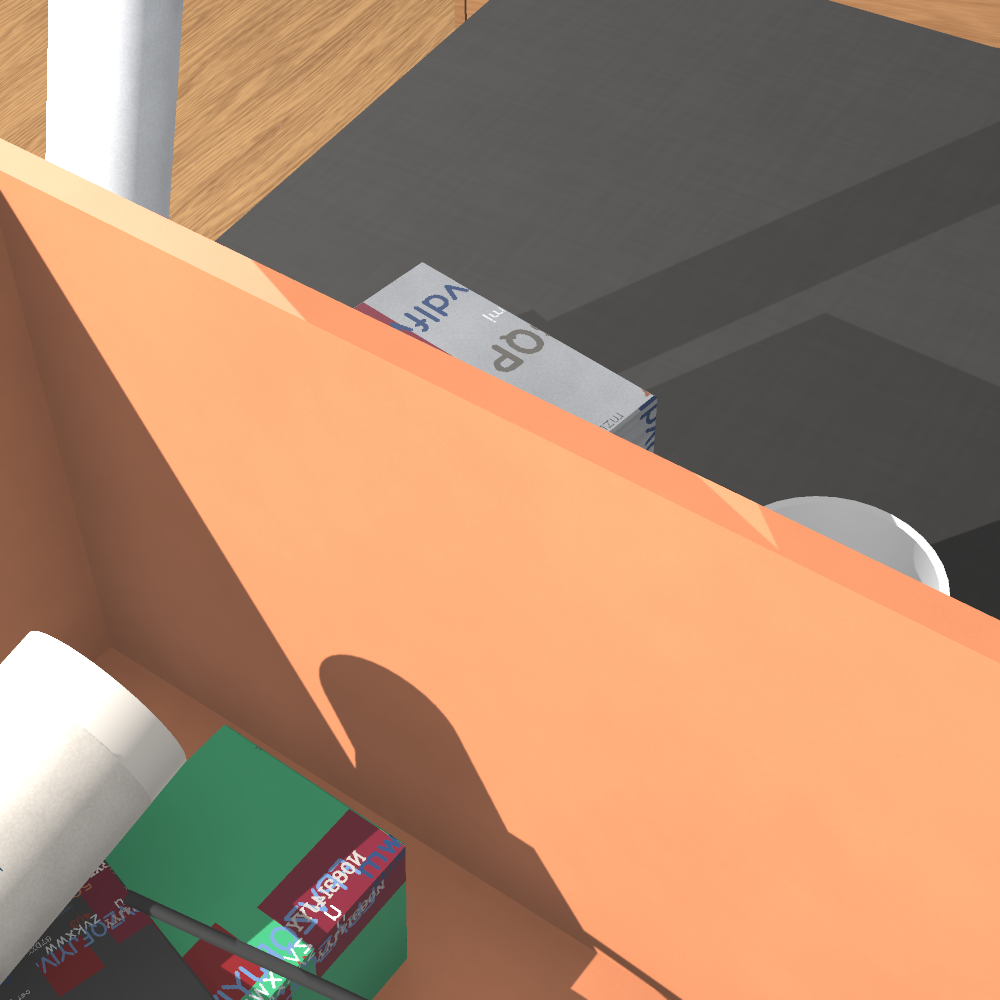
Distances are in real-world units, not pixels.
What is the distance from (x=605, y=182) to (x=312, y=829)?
1.432 feet

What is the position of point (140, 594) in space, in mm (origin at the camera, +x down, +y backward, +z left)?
(33, -628, 125)

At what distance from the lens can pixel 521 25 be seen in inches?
38.31

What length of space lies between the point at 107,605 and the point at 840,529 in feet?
0.860

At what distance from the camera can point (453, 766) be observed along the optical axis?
22.18 inches

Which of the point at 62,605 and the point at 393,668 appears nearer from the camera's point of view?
the point at 393,668

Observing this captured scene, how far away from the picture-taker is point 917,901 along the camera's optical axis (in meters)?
0.455

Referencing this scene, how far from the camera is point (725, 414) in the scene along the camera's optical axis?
75.9 centimetres

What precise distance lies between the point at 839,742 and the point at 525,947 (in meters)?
0.185

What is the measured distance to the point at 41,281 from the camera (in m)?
0.537

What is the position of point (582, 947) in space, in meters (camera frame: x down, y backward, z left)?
(0.144, -0.582, -0.027)

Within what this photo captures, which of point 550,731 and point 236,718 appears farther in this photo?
point 236,718

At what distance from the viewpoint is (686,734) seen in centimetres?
47.3

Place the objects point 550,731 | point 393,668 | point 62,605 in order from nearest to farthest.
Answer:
1. point 550,731
2. point 393,668
3. point 62,605

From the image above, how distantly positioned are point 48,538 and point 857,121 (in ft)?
1.600

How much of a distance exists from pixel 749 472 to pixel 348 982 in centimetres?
28.7

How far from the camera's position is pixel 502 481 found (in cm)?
45.5

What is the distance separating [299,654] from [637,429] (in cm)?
13.4

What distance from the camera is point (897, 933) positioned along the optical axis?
46.9 centimetres

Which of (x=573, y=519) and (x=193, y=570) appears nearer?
(x=573, y=519)

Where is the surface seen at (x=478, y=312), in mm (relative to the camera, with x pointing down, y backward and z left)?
(-59, -565, 7)

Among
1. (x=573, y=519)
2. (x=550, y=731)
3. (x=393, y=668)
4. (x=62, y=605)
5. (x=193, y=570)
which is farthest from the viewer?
(x=62, y=605)

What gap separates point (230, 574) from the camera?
1.893ft
